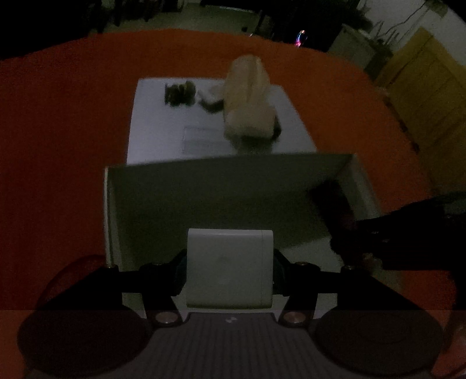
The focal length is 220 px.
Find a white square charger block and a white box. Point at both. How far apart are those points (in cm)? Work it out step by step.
White square charger block: at (230, 265), depth ~ 11.6 cm
White box: at (154, 201), depth ~ 27.1 cm
Gap across the image ~ 11.0 cm
Depth gap = 27.1 - 11.6 = 15.5 cm
Distance = sqrt(gap across the image**2 + depth gap**2) = sqrt(11.0**2 + 15.5**2) = 19.0 cm
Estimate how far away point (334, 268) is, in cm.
32.8
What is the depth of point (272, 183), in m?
0.32
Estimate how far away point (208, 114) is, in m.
0.39
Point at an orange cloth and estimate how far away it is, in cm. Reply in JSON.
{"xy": [67, 96], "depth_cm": 35.8}
